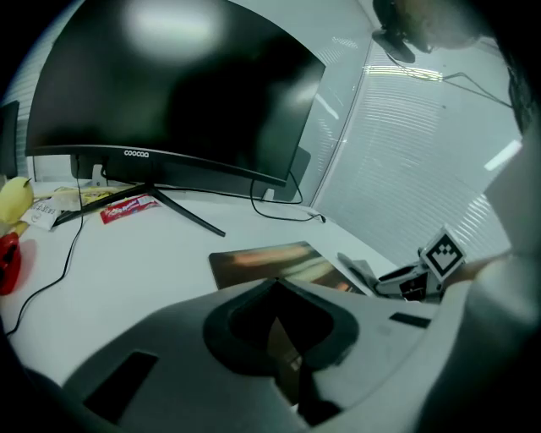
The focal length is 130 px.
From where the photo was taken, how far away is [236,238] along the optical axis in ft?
0.784

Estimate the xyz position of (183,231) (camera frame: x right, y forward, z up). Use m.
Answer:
(-0.152, 0.197, -0.025)

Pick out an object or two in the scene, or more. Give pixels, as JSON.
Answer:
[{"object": "red packet", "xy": [127, 208]}, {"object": "desk", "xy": [127, 262]}, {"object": "curved monitor", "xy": [168, 85]}]

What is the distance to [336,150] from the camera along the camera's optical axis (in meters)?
0.622

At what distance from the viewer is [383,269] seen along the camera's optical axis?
335 mm

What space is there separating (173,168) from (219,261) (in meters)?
0.300

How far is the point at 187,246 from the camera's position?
6.77 inches

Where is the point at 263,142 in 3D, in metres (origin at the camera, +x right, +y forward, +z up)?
(-0.016, 0.243, 0.154)

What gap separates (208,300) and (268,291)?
1.75 inches

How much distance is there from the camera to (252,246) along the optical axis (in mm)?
235

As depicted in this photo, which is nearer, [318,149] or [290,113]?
[290,113]

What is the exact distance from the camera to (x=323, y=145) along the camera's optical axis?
0.572 metres

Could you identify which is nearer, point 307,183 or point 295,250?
point 295,250

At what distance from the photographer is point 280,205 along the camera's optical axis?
540 millimetres

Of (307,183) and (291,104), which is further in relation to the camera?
(307,183)

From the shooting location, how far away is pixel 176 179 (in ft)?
1.007

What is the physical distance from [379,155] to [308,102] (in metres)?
0.489

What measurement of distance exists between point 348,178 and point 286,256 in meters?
0.588
